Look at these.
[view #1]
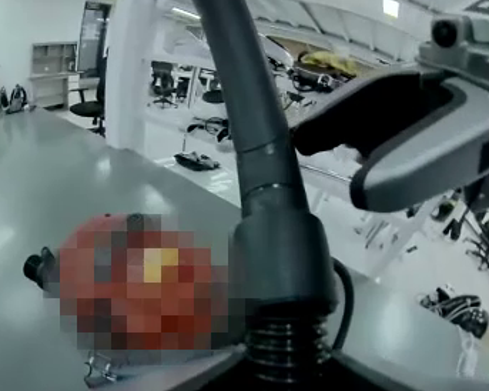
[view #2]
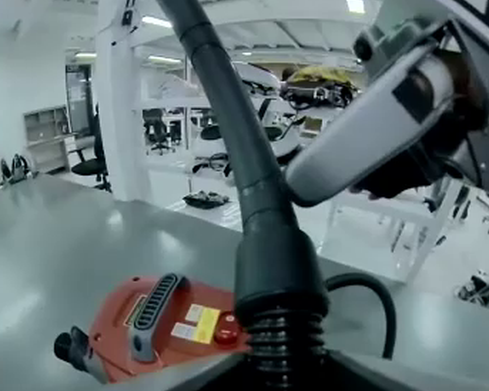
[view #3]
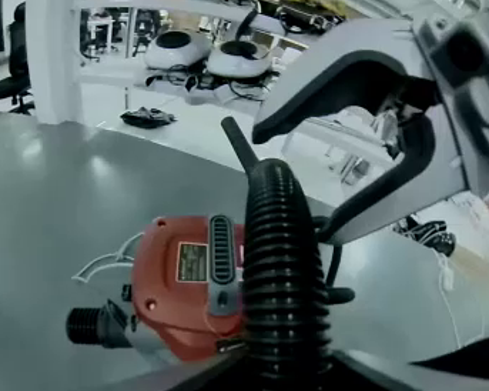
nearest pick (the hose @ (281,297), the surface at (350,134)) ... the hose @ (281,297)
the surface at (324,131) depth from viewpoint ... 102.0cm
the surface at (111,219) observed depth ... 80.9cm
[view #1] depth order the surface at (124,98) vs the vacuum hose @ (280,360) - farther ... the surface at (124,98)
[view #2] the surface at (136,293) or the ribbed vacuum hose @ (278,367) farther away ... the surface at (136,293)
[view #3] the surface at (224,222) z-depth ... 29.0cm
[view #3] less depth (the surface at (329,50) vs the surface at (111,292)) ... the surface at (329,50)
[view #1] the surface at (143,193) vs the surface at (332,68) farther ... the surface at (143,193)
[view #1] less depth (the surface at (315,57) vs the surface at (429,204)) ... the surface at (429,204)
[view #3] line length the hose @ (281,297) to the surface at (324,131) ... 106.5cm
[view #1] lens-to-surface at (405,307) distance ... 82.3cm
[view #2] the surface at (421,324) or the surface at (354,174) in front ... the surface at (354,174)
